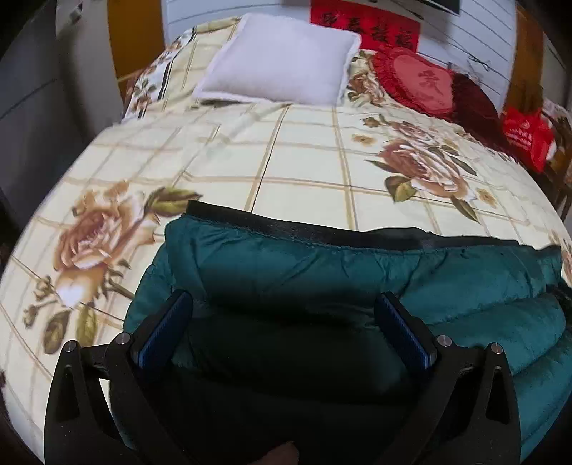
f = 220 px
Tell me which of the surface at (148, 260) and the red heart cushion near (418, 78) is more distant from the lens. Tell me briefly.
The red heart cushion near (418, 78) lies farther out.
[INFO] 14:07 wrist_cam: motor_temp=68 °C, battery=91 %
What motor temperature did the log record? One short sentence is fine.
The log recorded a motor temperature of 68 °C.
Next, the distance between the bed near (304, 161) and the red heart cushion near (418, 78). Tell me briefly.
Estimated: 0.799 meters.
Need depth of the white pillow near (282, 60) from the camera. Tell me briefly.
It's roughly 0.440 meters from the lens.
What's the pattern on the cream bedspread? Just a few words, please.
Roses with crossing lines
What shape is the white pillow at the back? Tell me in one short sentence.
The white pillow is roughly rectangular.
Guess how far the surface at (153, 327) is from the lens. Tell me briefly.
About 0.072 meters from the camera.
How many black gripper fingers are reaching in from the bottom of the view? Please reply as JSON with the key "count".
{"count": 2}
